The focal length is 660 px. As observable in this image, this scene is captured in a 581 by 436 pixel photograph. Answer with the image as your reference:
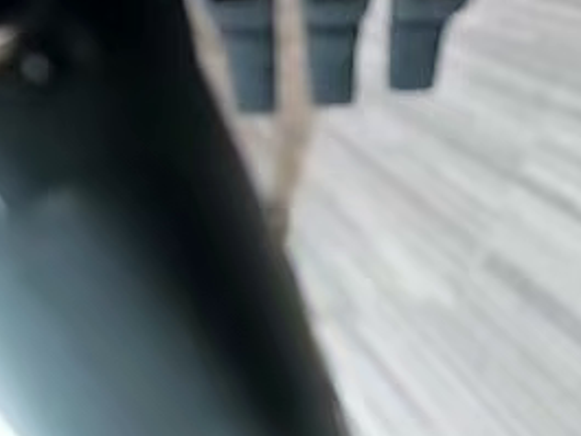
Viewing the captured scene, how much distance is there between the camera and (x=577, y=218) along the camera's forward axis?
27.46 inches

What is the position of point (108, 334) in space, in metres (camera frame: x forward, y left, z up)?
(0.072, 0.019, -0.012)

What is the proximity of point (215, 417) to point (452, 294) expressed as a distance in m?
0.805

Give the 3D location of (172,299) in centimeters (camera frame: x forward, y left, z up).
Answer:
(7.2, 1.2, -0.8)

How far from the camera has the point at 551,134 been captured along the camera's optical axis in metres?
0.738

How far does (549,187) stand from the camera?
73.5 centimetres

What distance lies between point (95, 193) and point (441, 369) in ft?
2.718

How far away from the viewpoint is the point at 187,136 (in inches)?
2.94

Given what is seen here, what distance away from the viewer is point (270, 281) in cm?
7.9

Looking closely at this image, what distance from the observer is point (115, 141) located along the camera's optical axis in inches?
2.74

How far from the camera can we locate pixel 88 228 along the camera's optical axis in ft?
0.229

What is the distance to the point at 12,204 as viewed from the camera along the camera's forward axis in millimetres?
68

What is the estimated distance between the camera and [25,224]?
0.226 feet

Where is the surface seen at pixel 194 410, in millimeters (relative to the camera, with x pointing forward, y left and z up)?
(76, 10, -21)

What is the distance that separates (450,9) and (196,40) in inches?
2.49
